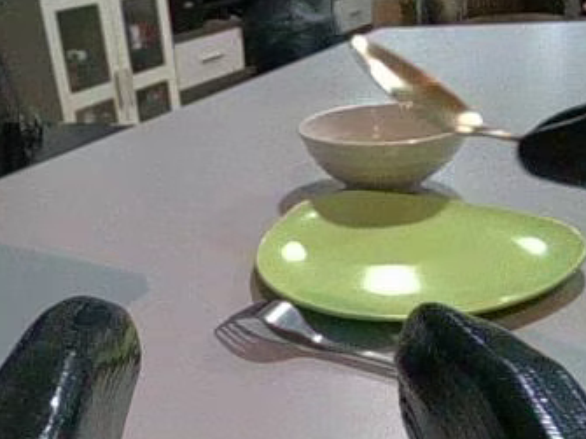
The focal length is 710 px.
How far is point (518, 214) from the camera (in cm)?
53.2
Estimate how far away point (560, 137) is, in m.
0.25
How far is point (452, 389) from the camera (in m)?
0.08
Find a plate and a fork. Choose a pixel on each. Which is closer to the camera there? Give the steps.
Plate: at (352, 254), depth ≈ 51.6 cm
Fork: at (275, 320), depth ≈ 43.1 cm
Comparison: 43.1 < 51.6
Closer to the camera: fork
